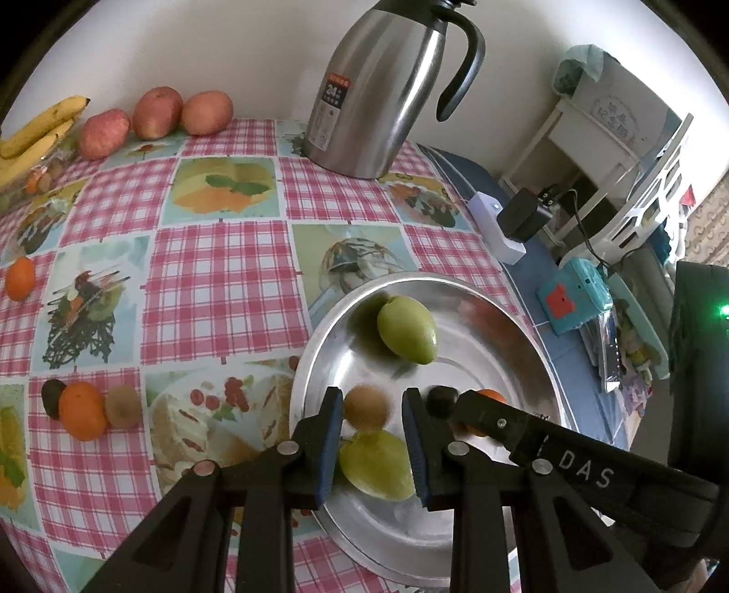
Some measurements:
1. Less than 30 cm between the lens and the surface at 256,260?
Yep
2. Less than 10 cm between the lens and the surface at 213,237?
Nope
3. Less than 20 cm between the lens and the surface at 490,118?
Nope
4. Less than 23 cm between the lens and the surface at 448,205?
Nope
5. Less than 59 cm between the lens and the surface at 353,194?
Yep
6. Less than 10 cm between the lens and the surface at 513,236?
Nope
